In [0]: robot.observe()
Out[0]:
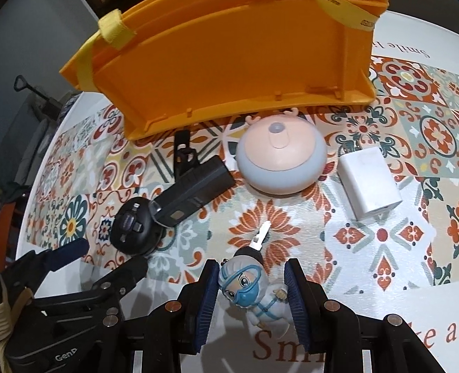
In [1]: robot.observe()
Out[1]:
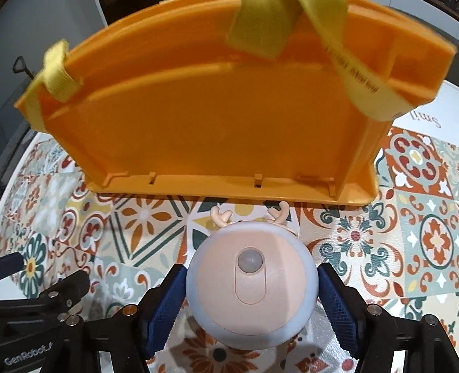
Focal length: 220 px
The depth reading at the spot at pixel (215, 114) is 11.4 cm.
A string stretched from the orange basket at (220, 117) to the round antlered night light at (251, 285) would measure 8.8 cm.
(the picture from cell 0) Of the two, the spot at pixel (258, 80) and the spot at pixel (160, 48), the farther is the spot at pixel (258, 80).
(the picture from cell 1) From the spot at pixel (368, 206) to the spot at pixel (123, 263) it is 21.8 cm.
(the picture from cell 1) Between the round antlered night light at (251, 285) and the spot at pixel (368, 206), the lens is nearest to the round antlered night light at (251, 285).
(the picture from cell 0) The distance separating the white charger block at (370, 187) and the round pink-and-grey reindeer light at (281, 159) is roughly 6.6 cm.
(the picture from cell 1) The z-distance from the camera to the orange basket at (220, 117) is 11.5 cm.
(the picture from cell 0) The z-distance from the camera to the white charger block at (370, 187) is 12.4 cm.
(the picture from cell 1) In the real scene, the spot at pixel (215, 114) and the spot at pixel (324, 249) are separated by 12.0 cm, point to point.
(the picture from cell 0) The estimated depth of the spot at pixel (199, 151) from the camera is 21.7 cm.
